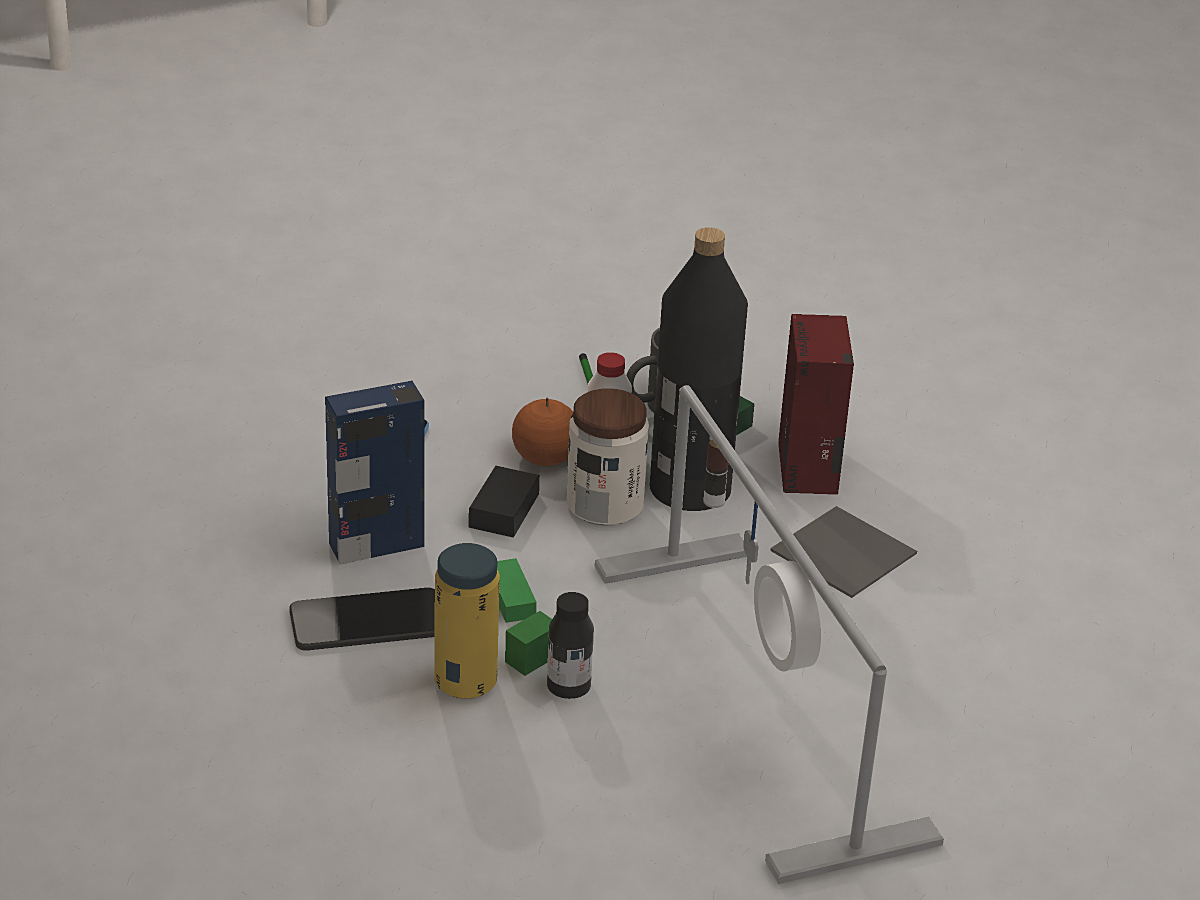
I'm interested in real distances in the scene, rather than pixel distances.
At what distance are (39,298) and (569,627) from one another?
0.935 metres

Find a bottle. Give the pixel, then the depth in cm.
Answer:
(698, 364), 245.4 cm

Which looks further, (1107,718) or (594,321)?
(594,321)

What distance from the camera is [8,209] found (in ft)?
9.918

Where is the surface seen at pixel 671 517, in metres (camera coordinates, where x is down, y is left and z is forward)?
(0.068, -0.072, 2.447)

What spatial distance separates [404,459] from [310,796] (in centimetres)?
39.1

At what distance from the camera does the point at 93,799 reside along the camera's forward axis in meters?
2.161

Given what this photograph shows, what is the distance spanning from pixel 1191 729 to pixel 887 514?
420mm

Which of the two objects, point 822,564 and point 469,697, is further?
point 822,564

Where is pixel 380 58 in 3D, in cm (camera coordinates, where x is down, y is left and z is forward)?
(-55.4, 31.1, 341.9)

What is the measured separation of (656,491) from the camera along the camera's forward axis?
257.0 centimetres

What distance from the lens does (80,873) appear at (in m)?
2.085

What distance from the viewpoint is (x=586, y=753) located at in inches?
88.15

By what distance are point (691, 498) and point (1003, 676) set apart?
39.3 centimetres

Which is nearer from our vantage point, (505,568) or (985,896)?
(985,896)

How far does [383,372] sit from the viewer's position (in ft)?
9.034

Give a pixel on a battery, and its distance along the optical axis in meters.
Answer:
(715, 477), 2.321 meters

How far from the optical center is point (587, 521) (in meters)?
2.530

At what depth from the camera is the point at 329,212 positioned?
305.1 cm
